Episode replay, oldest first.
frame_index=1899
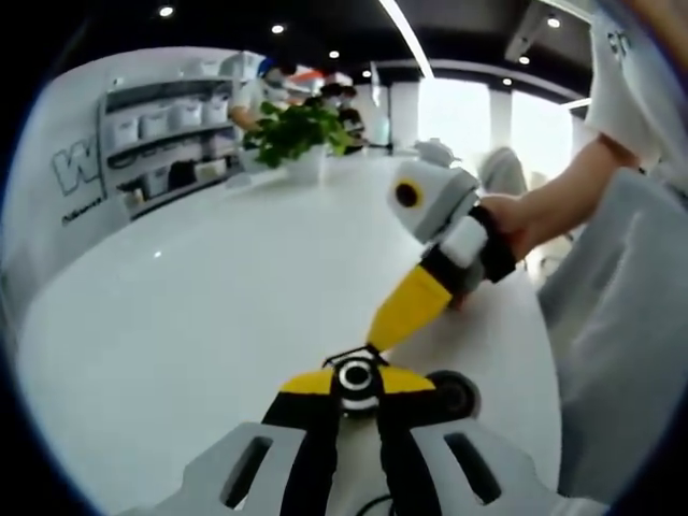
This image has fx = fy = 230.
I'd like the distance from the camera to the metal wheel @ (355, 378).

0.121 m.

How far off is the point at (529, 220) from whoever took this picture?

0.157 m.

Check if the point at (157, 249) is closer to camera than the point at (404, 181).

No.

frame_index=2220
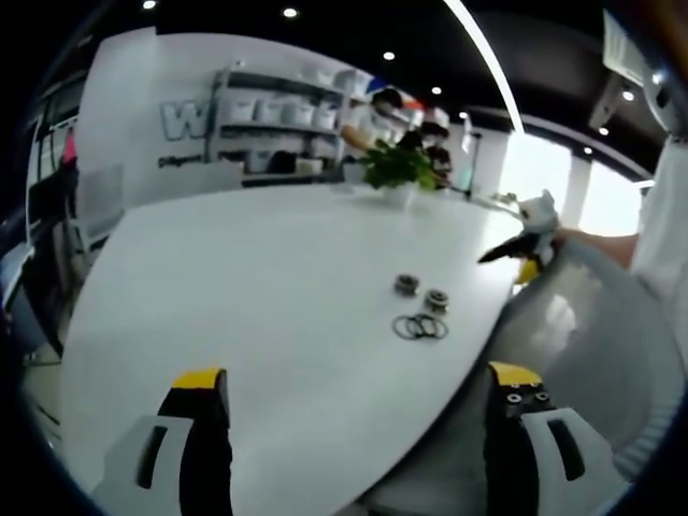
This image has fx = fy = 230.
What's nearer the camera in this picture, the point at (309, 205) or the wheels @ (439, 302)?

The wheels @ (439, 302).

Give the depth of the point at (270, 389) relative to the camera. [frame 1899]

0.130 m.

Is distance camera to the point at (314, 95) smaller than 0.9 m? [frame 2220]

No.

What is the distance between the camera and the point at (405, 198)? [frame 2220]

0.991 m.

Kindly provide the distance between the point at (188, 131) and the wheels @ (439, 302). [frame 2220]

2.747 m.

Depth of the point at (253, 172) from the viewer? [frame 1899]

1.145 m.

